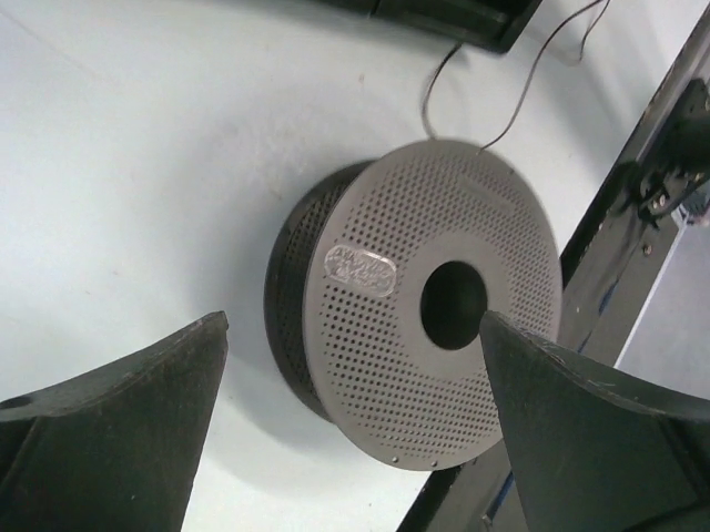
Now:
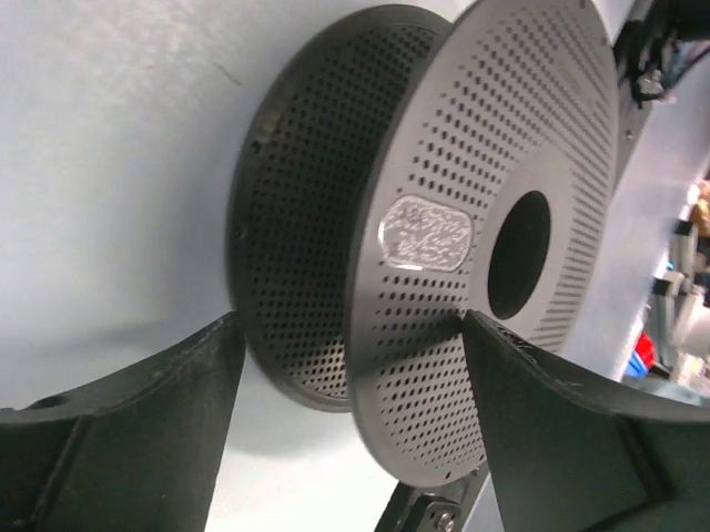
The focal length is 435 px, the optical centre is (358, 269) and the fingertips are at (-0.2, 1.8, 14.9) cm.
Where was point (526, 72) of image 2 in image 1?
[432, 187]
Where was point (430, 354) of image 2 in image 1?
[367, 346]
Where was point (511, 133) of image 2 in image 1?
[424, 220]
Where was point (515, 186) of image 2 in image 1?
[436, 254]
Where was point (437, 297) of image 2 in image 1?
[369, 309]
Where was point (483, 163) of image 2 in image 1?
[400, 235]
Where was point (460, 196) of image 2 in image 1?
[383, 251]
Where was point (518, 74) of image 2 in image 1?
[425, 188]
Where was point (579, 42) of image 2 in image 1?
[481, 173]
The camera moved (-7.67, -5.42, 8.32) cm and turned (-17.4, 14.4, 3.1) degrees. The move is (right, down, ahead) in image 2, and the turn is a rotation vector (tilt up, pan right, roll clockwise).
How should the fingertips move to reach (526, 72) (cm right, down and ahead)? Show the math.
In image 1: (432, 187)
Lens distortion: small
Without the rotation = (432, 187) rotated by (17.4, -14.4, -3.1) degrees = (314, 37)
Shift in x = 314 - 526 = -212 px
Pixels from centre = 314 - 358 = -44 px
Depth = (focal length × move right - pixels from centre × move ahead) / shift = (435 × (-7.67) - (-44) × 8.32) / (-212) = (-3336.45 - (-366.08)) / (-212) = -2970.37 / (-212) = 14.0 cm
Right of the camera = (x - centre x) × depth / focal length = (526 - 358) × 14.0 / 435 = 5.4 cm
Down from the camera = (y - centre y) × depth / focal length = (72 - 269) × 14.0 / 435 = -6.3 cm
Offset = (right, down, depth) - fingertips = (5.4, -6.3, 14.0) - (-0.2, 1.8, 14.9) = (5.6, -8.1, -0.9) cm
Would closing now pinch that exact spot? no
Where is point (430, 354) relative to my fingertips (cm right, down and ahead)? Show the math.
In image 1: (367, 346)
Lens distortion: small
Without the rotation = (367, 346) rotated by (17.4, -14.4, -3.1) degrees = (256, 215)
Shift in x = 256 - 430 = -174 px
Pixels from centre = 256 - 358 = -102 px
Depth = (focal length × move right - pixels from centre × move ahead) / shift = (435 × (-7.67) - (-102) × 8.32) / (-174) = (-3336.45 - (-848.64)) / (-174) = -2487.81 / (-174) = 14.3 cm
Right of the camera = (x - centre x) × depth / focal length = (430 - 358) × 14.3 / 435 = 2.4 cm
Down from the camera = (y - centre y) × depth / focal length = (354 - 269) × 14.3 / 435 = 2.8 cm
Offset = (right, down, depth) - fingertips = (2.4, 2.8, 14.3) - (-0.2, 1.8, 14.9) = (2.6, 1.0, -0.6) cm
Would closing now pinch that exact spot? maybe
